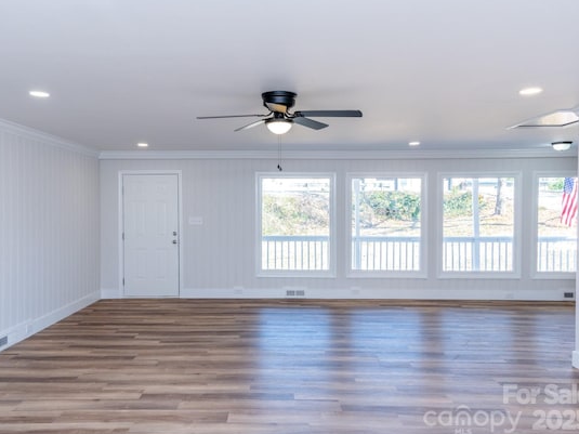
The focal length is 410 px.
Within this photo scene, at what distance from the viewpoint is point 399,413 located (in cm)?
299

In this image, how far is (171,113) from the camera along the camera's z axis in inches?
154

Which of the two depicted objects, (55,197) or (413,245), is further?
(413,245)

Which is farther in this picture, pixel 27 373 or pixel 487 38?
pixel 27 373

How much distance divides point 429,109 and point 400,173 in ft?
9.89

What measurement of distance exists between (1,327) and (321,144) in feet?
14.7

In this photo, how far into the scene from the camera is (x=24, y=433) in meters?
2.61

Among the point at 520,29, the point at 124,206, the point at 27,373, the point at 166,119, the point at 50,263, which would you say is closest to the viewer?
the point at 520,29

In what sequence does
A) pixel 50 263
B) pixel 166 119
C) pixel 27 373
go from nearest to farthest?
pixel 27 373, pixel 166 119, pixel 50 263

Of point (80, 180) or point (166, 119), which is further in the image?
point (80, 180)

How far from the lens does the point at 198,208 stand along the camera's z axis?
681 cm

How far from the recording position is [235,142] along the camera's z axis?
574 cm

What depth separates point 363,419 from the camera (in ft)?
9.49

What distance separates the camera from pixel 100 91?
10.3 feet

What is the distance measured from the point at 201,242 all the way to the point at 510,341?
15.0 ft

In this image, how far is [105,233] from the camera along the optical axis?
22.0ft

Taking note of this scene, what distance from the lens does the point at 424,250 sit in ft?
22.6

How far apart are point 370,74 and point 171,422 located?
108 inches

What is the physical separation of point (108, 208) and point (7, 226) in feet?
8.22

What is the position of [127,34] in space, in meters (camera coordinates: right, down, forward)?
(-0.85, -0.96, 2.11)

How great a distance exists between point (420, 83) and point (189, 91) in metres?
1.74

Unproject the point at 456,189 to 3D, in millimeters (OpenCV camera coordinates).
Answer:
(2743, -447, 6923)

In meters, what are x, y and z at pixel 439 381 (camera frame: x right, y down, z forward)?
(1.28, 1.40, 3.56)
